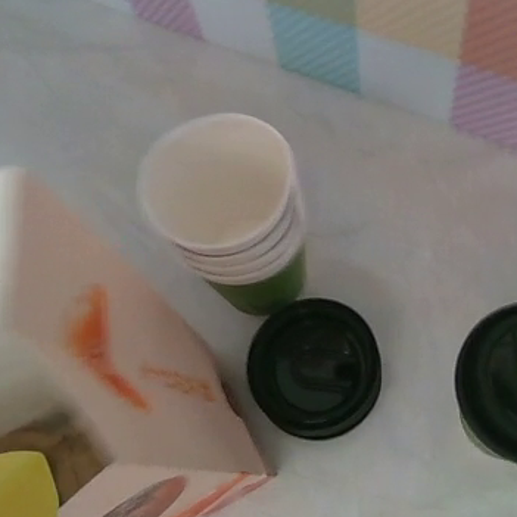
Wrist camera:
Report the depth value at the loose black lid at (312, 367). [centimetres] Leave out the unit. 40
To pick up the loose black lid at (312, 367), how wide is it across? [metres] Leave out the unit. 0.09
